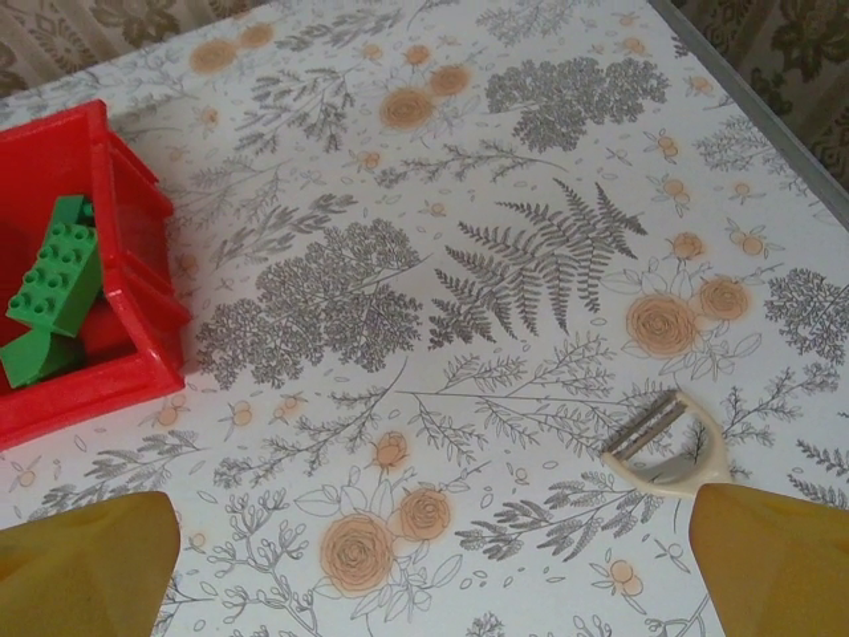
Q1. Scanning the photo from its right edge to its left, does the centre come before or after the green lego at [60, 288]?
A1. before

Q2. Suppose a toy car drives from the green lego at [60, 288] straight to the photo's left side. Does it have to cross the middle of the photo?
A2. no

